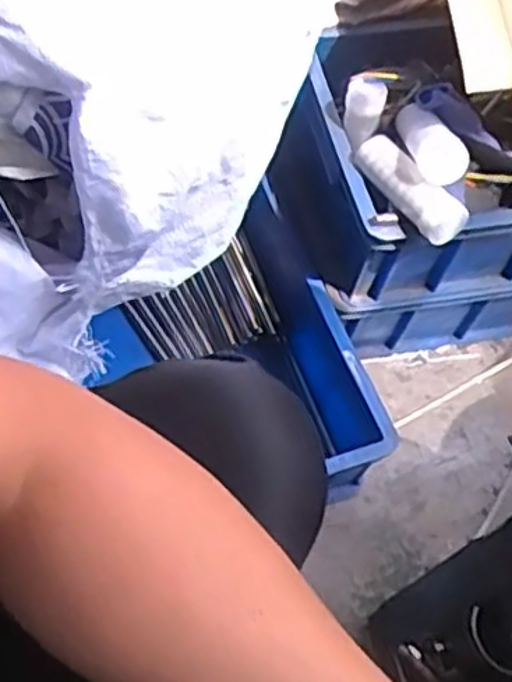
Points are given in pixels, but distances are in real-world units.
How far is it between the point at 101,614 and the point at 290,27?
2.005 ft

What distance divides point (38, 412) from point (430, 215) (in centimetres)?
49.8

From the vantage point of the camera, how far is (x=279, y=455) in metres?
0.471

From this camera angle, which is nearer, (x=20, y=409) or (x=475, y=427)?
(x=20, y=409)

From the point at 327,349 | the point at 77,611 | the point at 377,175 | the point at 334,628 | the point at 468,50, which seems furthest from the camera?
the point at 327,349

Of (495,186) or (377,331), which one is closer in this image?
(495,186)

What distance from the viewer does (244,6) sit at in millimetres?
751

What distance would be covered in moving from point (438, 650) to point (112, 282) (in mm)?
495

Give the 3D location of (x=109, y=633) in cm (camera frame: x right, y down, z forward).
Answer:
(-6.0, 11.6, 33.4)

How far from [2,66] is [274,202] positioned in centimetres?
47.3

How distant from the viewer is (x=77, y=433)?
35.5cm

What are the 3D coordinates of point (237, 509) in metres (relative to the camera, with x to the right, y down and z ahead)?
(-0.009, 0.075, 0.375)

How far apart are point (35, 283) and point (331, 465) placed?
339mm

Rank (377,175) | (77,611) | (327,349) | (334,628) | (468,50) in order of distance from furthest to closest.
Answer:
(327,349), (377,175), (468,50), (334,628), (77,611)

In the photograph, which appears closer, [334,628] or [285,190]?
[334,628]

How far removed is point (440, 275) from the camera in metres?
0.875

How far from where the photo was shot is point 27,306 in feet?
2.313

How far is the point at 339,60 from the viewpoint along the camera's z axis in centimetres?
94.4

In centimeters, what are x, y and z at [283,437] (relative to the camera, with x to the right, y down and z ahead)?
(1.5, 5.3, 47.0)

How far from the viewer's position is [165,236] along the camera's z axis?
27.93 inches

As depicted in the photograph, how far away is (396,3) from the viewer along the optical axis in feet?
3.037

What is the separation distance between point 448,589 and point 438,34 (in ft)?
2.052

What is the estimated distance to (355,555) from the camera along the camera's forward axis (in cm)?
92.7
